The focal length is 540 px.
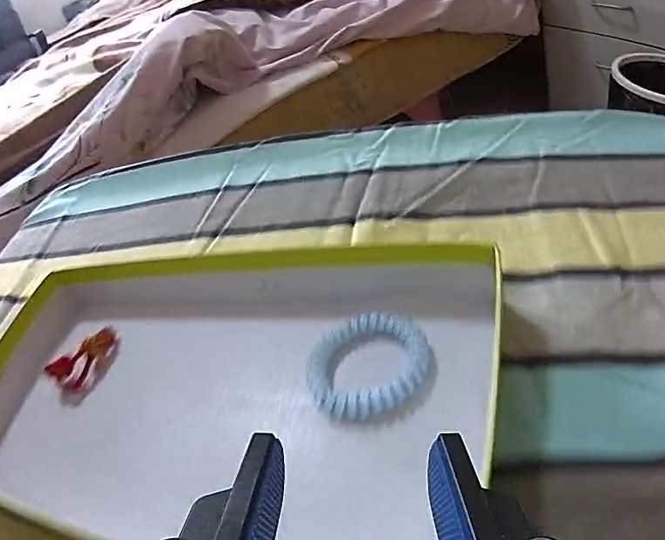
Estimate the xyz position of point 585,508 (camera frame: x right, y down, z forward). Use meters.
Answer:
(0.088, 0.081, 0.158)

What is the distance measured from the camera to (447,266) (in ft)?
0.77

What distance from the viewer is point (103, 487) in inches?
8.66

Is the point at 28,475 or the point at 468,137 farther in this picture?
the point at 468,137

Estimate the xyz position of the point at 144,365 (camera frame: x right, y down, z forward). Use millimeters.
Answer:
(-101, 50, 272)

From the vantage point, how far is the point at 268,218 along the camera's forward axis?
1.136 feet

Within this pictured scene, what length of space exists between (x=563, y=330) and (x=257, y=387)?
140mm

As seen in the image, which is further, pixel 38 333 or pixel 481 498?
pixel 38 333

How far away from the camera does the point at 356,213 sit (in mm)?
323

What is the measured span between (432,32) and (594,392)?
37.97 inches

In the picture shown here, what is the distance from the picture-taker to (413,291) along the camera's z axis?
24.6 cm

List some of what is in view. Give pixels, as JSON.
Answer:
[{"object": "pale blue coiled bracelet", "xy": [371, 369]}]

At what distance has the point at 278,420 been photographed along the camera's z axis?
0.735 ft

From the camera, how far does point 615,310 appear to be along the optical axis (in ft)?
0.71

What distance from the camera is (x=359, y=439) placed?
0.21m

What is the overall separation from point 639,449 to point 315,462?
4.96 inches

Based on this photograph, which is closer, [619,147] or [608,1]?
[619,147]

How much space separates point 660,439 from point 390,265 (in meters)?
0.14
